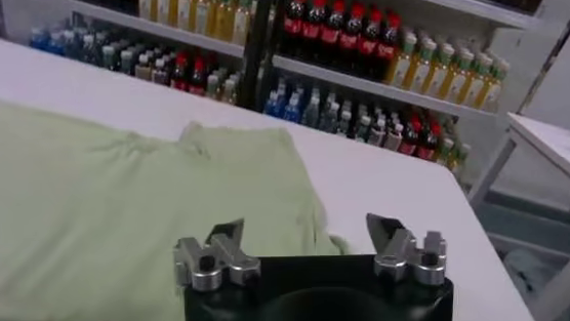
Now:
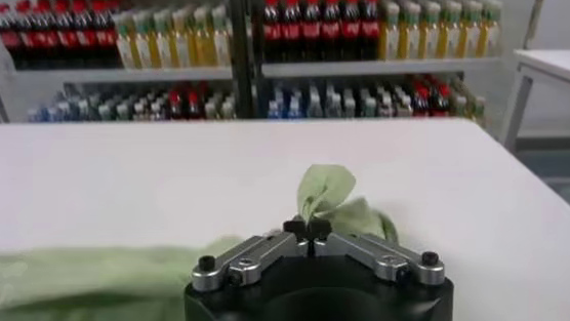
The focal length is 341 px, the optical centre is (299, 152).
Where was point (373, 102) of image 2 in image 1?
[368, 120]
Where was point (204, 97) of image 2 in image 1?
[209, 68]
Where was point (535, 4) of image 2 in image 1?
[539, 75]
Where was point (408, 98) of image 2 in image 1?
[401, 127]
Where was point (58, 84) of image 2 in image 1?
[68, 11]
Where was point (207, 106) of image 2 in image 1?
[211, 77]
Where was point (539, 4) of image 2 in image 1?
[542, 76]
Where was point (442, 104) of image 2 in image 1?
[430, 141]
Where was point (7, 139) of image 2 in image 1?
[12, 58]
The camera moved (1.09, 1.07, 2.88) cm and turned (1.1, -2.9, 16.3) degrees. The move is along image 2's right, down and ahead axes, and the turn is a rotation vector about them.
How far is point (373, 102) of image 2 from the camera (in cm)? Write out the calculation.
Match in image 1: (368, 120)
Lens distortion: small
With the camera's turn undone = (368, 120) rotated by (-1.1, 2.9, -16.3) degrees = (375, 106)
Disparity in y = 106 - 102 = 4 px, too small to triangulate
Estimated depth: about 130.8 cm
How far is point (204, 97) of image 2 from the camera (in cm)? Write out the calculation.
Match in image 1: (209, 68)
Lens distortion: small
With the camera's turn undone = (209, 68) rotated by (-1.1, 2.9, -16.3) degrees = (209, 102)
Disparity in x = 209 - 204 = 5 px, too small to triangulate
Estimated depth: about 138.6 cm
